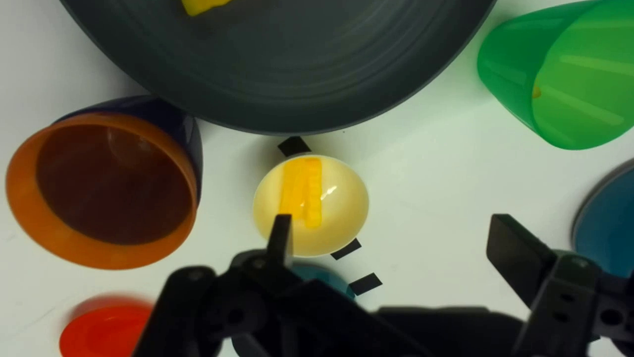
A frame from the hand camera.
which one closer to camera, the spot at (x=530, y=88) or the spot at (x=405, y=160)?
The spot at (x=530, y=88)
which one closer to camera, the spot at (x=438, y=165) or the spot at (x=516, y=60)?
The spot at (x=516, y=60)
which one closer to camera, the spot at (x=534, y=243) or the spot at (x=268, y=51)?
The spot at (x=534, y=243)
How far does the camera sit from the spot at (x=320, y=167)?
26.4 cm
